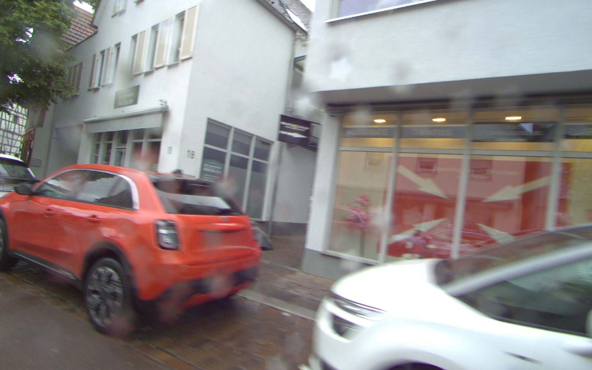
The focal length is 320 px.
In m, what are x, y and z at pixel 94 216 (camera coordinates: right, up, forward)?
(-2.01, -0.30, 3.17)

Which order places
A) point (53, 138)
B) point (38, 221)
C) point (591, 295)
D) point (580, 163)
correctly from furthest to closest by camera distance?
point (53, 138) > point (580, 163) > point (38, 221) > point (591, 295)

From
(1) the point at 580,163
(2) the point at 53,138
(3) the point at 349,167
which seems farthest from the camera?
(2) the point at 53,138

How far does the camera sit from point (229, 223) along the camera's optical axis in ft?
11.3

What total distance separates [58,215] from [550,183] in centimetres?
708

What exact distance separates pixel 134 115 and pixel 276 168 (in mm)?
4708

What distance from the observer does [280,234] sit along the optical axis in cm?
1156

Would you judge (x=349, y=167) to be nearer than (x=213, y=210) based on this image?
No

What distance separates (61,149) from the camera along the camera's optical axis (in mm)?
15751

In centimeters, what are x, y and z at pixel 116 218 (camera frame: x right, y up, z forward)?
(-170, -30, 301)

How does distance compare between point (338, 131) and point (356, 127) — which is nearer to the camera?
point (338, 131)

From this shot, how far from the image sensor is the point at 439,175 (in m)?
6.25

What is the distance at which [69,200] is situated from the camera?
3.59 meters

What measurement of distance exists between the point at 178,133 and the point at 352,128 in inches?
181

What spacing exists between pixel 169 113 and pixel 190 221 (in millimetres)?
6634

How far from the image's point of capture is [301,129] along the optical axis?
260 inches

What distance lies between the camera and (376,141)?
686 cm

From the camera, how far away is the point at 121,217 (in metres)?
3.01

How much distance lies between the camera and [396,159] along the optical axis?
5713 mm

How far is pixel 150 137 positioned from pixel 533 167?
953 centimetres

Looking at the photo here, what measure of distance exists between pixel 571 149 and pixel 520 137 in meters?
1.19

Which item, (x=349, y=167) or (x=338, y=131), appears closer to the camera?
(x=338, y=131)

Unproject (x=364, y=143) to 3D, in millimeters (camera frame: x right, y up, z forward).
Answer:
(1499, 866, 7004)
